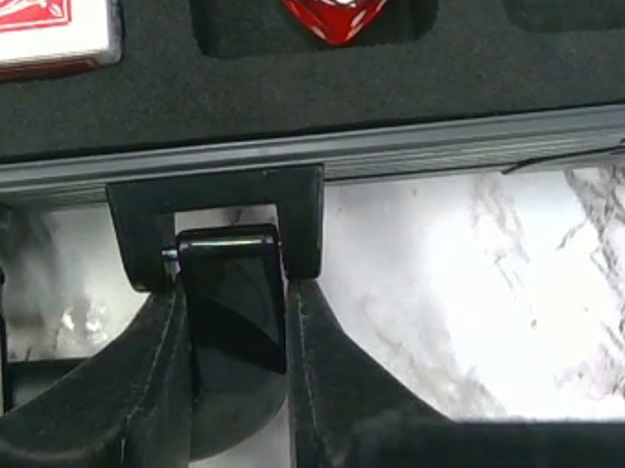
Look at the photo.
Let me know the depth of the spot at (452, 34). Roughly is fine. Write numbers in words.
twelve centimetres
How far is the spot at (192, 117) to the spot at (120, 424)? Roughly is fine. Write numbers in words.
six centimetres
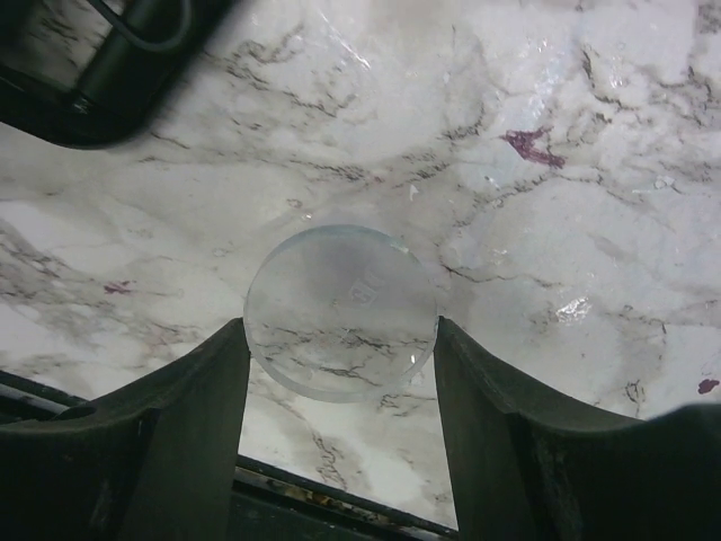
Let me know the depth of the spot at (53, 382). Roughly is fine. Write numbers in words.
twenty-four centimetres
How far is the spot at (525, 524) to the spot at (536, 65)? Roughly is fine. Write numbers in words.
sixteen centimetres
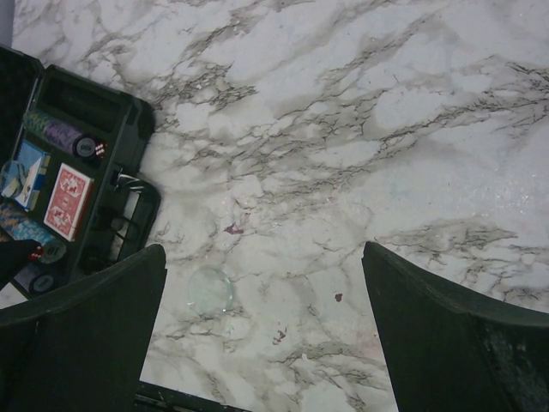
Let me know the depth of the spot at (516, 142). Roughly is fine. Write numbers in words.
twenty-nine centimetres
How far is the spot at (511, 101) to the spot at (516, 142)? Roughly is fine. Write numbers in words.
four centimetres
